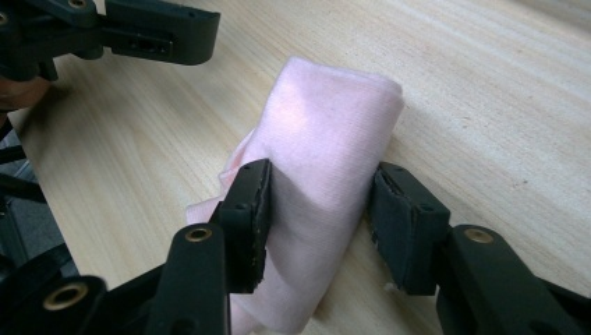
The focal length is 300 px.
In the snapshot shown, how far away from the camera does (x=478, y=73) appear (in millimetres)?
111

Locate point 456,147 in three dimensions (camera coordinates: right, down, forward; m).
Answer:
(0.058, -0.008, 0.108)

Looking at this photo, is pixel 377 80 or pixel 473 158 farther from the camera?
pixel 473 158

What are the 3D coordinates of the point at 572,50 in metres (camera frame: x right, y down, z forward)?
(0.094, -0.040, 0.102)

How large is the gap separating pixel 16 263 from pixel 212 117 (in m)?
1.33

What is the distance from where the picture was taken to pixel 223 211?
68mm

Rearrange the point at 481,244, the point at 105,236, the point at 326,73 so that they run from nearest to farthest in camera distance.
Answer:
1. the point at 481,244
2. the point at 326,73
3. the point at 105,236

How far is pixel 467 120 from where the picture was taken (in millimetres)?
108

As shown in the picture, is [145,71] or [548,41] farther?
[145,71]

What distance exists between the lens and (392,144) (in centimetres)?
11.6

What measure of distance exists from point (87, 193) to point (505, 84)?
7.88 inches

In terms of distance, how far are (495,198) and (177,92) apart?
0.487 feet

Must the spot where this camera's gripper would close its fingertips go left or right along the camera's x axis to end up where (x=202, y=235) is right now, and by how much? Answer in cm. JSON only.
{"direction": "left", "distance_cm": 3.0}

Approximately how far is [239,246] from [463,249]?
4.8cm

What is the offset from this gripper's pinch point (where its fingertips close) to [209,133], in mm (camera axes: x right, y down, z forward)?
(-49, -25, 32)

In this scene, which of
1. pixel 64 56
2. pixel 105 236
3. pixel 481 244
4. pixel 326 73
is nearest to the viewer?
pixel 481 244

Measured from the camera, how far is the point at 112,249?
0.15m

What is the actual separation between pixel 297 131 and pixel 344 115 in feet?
0.05

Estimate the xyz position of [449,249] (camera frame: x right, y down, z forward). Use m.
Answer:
(0.033, 0.017, 0.064)

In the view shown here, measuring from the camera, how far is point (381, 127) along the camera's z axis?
83 millimetres

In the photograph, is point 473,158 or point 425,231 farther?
point 473,158

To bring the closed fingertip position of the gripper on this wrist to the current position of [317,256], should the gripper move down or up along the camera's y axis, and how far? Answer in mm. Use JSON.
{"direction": "down", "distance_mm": 17}

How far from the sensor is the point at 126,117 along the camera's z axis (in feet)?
0.54

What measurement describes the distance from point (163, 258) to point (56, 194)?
3.42 inches

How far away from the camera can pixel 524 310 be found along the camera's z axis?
46 mm

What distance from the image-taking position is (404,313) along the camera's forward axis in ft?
0.33

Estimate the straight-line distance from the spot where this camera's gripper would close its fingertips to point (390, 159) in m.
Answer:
0.03
